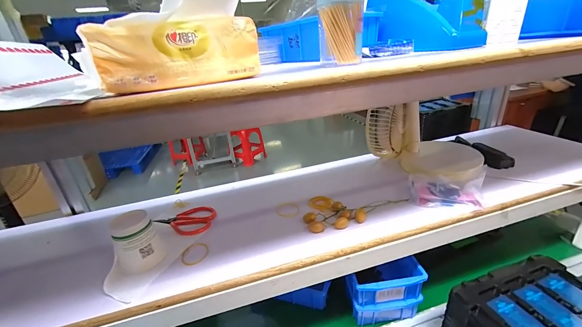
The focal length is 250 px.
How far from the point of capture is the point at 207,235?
449mm

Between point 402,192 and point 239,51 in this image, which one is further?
point 402,192

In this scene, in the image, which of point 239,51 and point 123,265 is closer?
point 239,51

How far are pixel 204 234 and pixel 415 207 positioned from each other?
1.276ft

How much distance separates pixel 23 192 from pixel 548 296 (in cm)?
173.9

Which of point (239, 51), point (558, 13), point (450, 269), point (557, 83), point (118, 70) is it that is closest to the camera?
point (118, 70)

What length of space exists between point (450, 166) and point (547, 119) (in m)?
2.254

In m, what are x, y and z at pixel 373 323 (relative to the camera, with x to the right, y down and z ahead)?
(0.164, 0.320, 0.503)

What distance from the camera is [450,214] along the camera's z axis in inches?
17.39

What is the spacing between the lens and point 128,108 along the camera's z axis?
0.202 metres

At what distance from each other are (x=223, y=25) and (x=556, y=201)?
2.183 feet

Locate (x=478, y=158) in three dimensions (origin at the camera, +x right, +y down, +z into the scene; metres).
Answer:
(0.413, -0.012, 0.555)

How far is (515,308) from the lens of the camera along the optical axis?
0.400 m

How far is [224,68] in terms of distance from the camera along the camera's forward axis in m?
0.230

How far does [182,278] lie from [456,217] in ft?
1.511

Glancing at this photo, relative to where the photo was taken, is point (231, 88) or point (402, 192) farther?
point (402, 192)

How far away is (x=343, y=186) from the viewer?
62.9 cm

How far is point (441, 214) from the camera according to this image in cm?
44.3

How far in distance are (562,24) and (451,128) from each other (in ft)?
1.710

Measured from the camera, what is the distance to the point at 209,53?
0.219 metres

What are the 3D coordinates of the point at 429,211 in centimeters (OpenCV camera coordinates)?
(24.9, 8.6, 45.4)

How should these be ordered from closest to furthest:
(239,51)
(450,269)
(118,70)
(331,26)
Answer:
(118,70), (239,51), (331,26), (450,269)

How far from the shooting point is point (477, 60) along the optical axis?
10.77 inches
